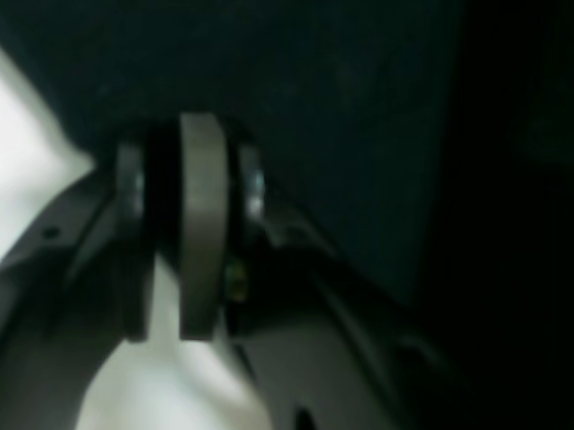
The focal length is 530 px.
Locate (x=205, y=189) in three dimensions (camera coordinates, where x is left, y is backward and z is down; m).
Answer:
(0.015, -0.092, -0.005)

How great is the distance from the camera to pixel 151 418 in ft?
0.475

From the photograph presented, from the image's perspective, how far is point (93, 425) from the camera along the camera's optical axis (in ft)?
0.469

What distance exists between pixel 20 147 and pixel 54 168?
0.039 feet

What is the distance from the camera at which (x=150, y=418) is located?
145 mm

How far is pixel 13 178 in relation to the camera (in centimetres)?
13.6

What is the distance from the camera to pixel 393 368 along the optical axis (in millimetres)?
63

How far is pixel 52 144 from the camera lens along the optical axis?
0.136 meters

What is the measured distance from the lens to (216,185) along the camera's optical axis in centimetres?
9.3

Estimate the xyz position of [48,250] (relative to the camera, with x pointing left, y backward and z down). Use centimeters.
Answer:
(3.6, -7.4, 0.5)

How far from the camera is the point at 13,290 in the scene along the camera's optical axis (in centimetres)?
6.5

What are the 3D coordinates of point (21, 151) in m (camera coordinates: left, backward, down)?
(0.074, -0.136, -0.017)

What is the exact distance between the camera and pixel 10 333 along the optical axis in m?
0.058
